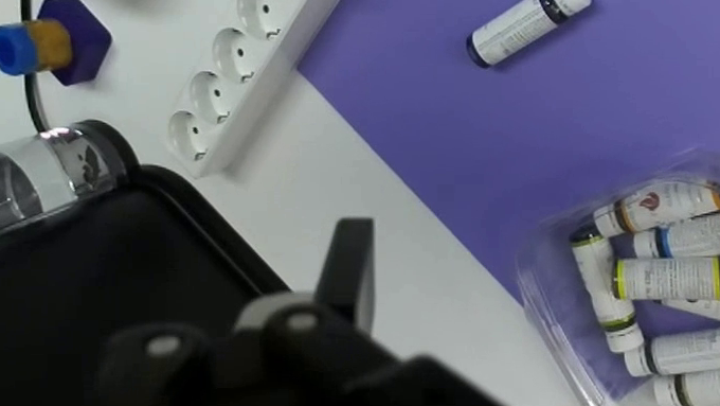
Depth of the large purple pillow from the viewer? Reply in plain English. There isn't a large purple pillow in this view.
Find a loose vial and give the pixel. 525,24
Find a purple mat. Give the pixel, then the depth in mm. 669,65, 430 mm
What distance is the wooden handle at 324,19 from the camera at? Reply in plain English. I can't find the wooden handle in this picture.
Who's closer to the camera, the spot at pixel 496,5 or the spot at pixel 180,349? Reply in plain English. The spot at pixel 180,349, it seems.
